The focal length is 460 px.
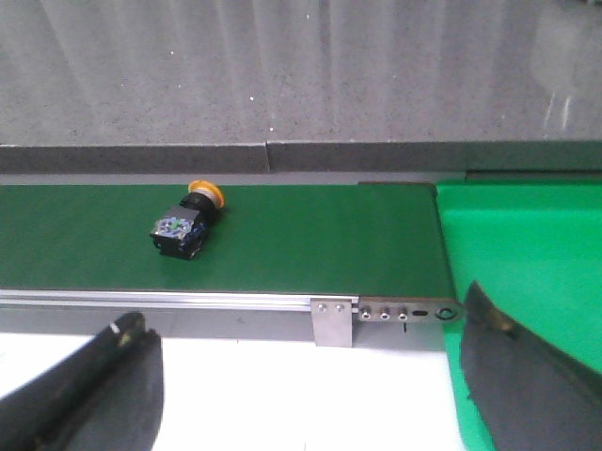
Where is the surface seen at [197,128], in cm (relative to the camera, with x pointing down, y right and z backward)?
(-10.3, -12.0, -55.2)

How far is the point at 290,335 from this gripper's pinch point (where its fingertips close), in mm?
330

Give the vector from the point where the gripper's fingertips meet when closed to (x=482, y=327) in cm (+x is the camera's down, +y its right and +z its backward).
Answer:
(-0.7, 3.7, 1.5)

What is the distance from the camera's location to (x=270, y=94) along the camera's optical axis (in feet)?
1.992

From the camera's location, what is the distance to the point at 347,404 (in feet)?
1.256

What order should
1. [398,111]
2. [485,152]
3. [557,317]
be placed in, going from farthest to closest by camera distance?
[398,111] > [485,152] > [557,317]

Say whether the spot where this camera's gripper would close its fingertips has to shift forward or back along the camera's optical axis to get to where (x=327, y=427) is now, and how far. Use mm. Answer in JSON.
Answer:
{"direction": "forward", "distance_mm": 253}

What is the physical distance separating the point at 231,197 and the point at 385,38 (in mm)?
416

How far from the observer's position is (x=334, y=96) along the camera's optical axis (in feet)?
1.942

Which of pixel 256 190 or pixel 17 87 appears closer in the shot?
pixel 256 190

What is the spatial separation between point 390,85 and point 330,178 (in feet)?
0.544

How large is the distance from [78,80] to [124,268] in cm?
39.7

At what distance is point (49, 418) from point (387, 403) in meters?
0.352

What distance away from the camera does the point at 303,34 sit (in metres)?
0.777

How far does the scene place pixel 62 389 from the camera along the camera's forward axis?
0.078 metres

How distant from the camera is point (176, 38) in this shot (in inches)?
31.41

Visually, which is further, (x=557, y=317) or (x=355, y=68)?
(x=355, y=68)

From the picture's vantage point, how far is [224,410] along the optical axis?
387mm

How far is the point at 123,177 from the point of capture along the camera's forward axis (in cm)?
56.1

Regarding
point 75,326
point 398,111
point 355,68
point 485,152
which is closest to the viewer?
point 75,326

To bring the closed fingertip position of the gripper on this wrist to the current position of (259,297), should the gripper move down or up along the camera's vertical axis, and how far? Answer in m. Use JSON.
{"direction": "down", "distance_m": 0.037}

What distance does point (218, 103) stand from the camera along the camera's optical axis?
1.955ft

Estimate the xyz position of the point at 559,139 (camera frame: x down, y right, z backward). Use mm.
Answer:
(-77, 268, -480)

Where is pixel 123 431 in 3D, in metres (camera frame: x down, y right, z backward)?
(0.045, -0.036, -0.096)

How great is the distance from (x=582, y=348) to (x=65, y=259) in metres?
0.465

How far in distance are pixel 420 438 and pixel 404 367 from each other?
0.193 ft

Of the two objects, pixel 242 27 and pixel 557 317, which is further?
pixel 242 27
